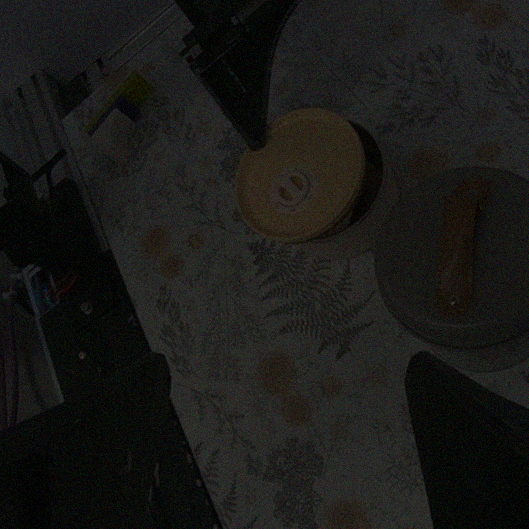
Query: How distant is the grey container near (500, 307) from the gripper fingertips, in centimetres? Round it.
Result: 17 cm
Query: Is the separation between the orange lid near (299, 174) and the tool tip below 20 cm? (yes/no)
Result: no
